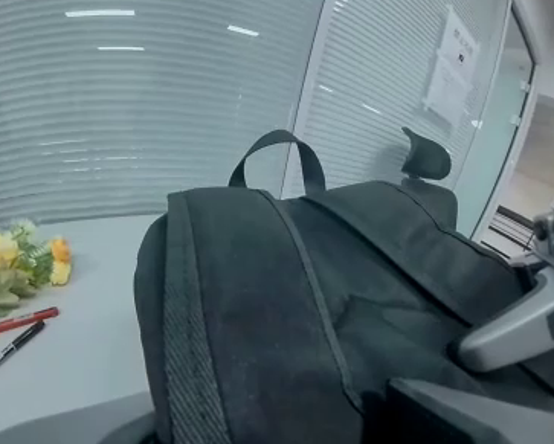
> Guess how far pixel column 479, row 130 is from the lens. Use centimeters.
107.4
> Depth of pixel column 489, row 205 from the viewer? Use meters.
1.565
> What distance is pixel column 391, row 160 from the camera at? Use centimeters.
87.4
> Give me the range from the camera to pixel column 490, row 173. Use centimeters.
140.1
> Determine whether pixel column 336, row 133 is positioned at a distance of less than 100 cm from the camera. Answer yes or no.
Yes.
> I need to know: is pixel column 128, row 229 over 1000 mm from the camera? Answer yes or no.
No.
